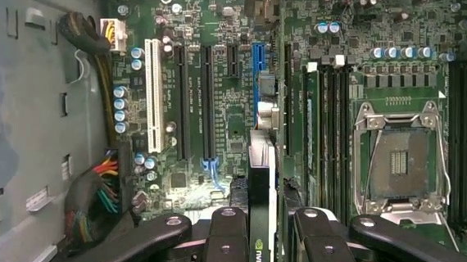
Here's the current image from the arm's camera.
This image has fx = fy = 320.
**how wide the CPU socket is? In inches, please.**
~3.1 inches.

